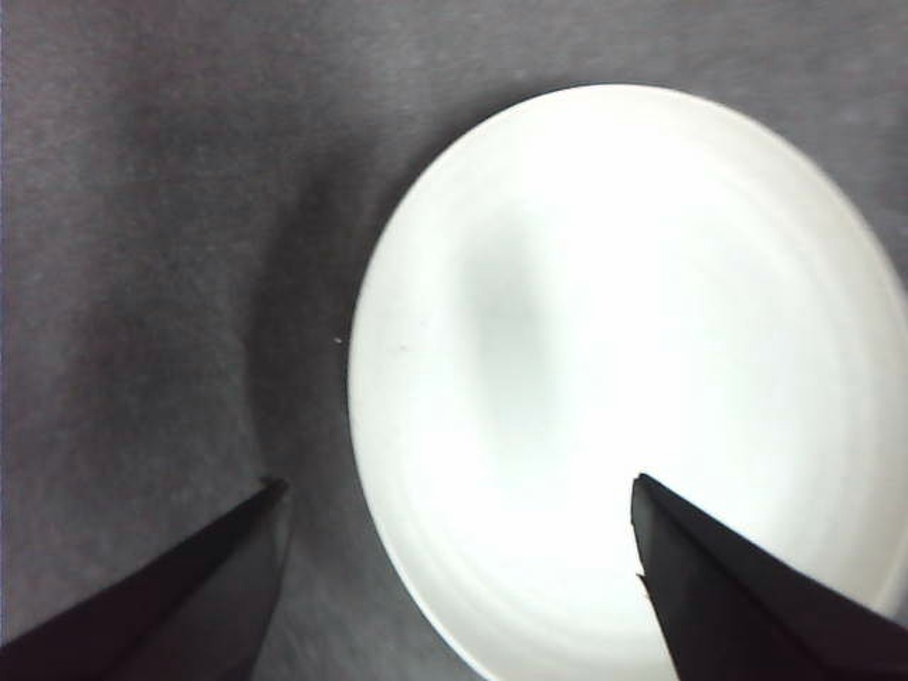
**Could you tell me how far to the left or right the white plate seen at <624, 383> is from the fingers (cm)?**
5.6 right

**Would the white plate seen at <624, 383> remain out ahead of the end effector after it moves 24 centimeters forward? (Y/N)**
N.

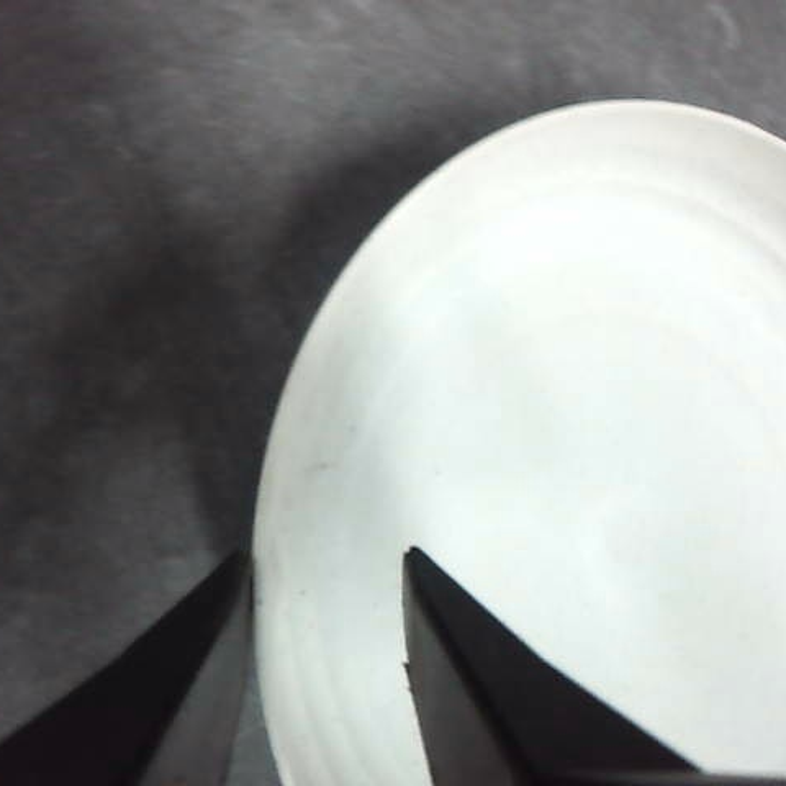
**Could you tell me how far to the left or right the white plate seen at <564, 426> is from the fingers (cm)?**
5.6 right

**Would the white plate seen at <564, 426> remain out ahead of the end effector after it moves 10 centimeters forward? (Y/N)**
N.

